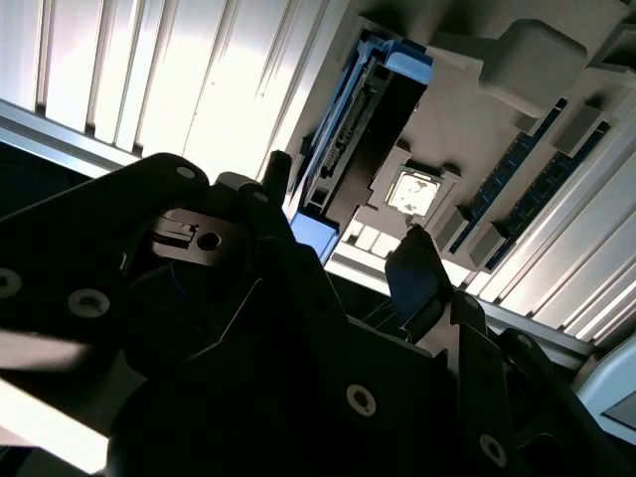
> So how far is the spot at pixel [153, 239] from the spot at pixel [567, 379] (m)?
~0.486 metres
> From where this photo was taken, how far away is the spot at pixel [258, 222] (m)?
~0.104 metres
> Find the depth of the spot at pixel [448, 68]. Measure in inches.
~10.9 inches
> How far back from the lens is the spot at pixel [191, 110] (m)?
~0.308 metres
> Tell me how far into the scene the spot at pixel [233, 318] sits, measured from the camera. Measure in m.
~0.094 metres
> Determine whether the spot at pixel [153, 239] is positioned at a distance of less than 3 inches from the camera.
no
